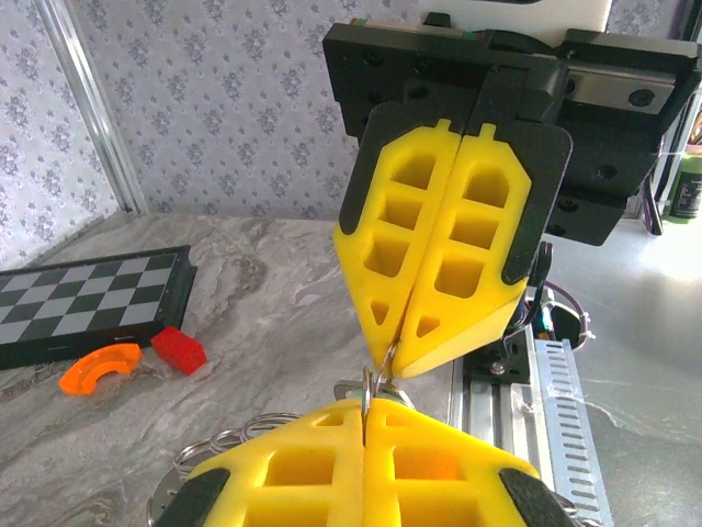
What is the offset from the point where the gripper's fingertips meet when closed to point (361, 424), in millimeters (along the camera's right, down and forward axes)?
(0, -6, -15)

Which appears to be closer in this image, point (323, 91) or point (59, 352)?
point (59, 352)

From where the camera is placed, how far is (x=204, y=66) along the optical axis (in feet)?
2.53

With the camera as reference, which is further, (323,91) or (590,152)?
(323,91)

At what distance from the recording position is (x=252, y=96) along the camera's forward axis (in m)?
0.78

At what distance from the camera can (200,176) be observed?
90.2 centimetres

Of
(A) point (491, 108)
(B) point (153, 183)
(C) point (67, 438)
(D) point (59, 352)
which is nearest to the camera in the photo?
(A) point (491, 108)

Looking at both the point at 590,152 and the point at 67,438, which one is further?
the point at 67,438

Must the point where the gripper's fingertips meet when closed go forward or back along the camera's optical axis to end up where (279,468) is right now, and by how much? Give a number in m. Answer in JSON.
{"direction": "back", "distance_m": 0.022}

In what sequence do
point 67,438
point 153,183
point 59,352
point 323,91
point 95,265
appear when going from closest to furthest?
1. point 67,438
2. point 59,352
3. point 95,265
4. point 323,91
5. point 153,183

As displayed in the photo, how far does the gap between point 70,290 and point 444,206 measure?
635 mm

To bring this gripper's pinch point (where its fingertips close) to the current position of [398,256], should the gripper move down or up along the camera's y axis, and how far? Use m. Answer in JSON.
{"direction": "up", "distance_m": 0.037}

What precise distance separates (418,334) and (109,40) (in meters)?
0.93

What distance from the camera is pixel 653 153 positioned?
12.7 cm

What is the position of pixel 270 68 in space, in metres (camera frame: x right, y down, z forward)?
(-0.150, -0.341, 0.748)

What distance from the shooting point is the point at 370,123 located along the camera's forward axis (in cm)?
12.2

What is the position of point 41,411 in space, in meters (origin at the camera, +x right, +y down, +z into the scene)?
(-0.346, 0.161, 0.466)

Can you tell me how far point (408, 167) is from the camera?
121 mm

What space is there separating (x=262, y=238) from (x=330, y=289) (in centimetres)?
20.3

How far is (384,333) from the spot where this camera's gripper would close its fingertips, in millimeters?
25

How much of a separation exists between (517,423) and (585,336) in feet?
0.51

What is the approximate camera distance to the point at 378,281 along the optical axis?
112mm

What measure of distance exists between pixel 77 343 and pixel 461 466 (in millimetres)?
573

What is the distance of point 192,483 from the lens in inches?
2.40

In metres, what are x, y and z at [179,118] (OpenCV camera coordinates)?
(-0.347, -0.287, 0.839)

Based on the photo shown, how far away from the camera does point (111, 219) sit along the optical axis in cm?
88.3

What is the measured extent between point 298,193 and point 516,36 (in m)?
0.76
